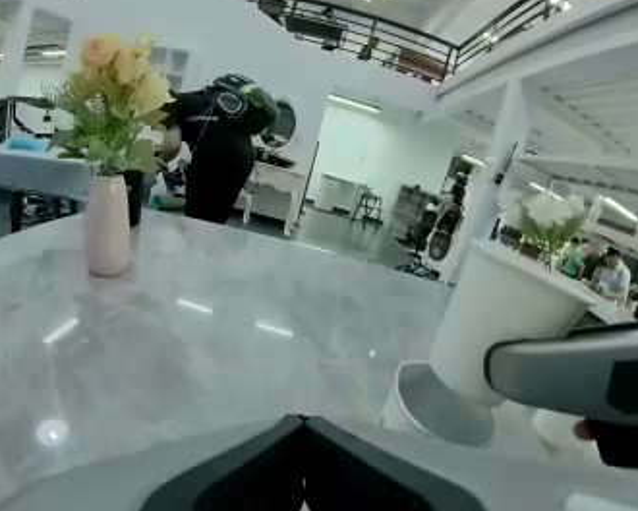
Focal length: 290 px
From this vantage point, how far off is the held cup at 519,318? Tell me briefly.
Answer: 0.11 m.
Which is closer: the surface at 70,428, the surface at 348,78? Answer in a sentence.
Answer: The closer one is the surface at 70,428.
Estimate the distance between the camera and the surface at 294,10. Answer in a sentence.
Answer: The surface at 294,10 sits about 4.10 m away.
Say which is nearer to the lens: the surface at 561,225 or the surface at 426,99. Tell me briefly.
Answer: Going with the surface at 561,225.
